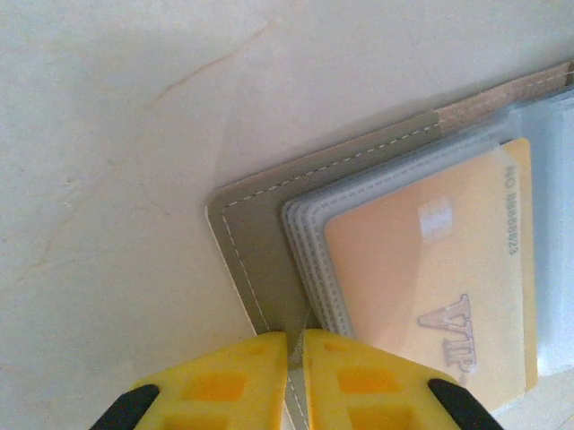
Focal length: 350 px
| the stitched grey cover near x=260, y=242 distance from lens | 7.9 centimetres |
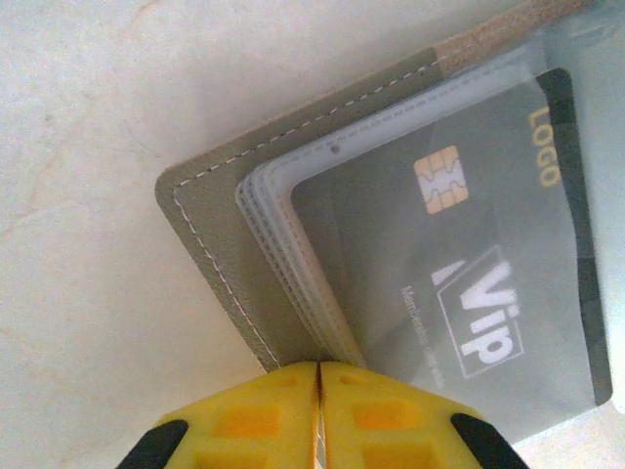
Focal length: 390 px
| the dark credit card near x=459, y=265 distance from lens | 8.7 centimetres |
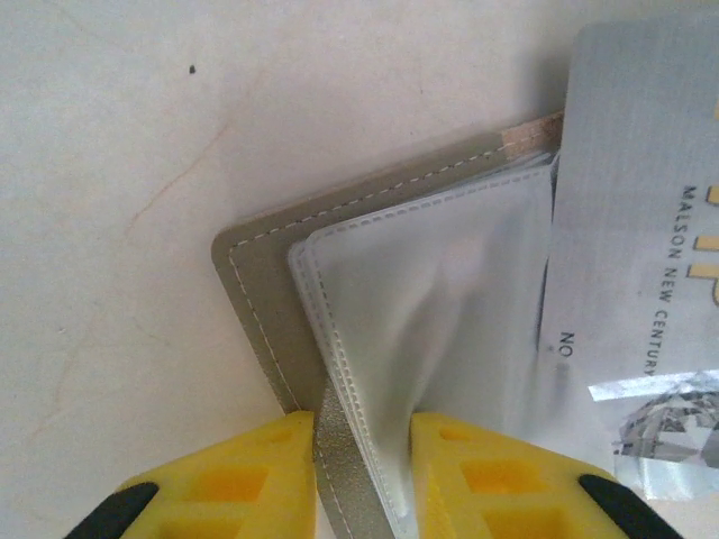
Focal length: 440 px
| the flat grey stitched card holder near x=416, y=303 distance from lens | 8.3 centimetres |
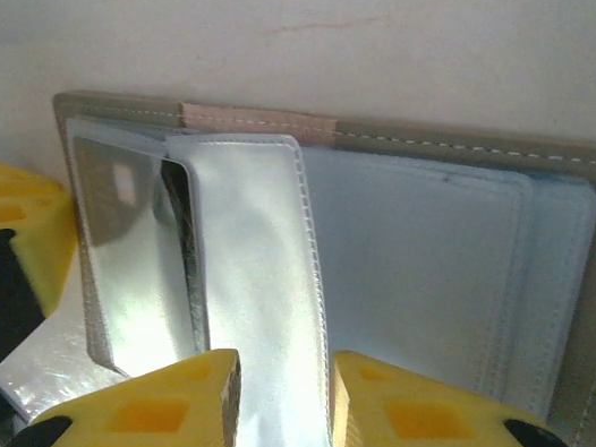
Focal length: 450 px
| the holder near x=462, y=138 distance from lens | 8.6 centimetres |
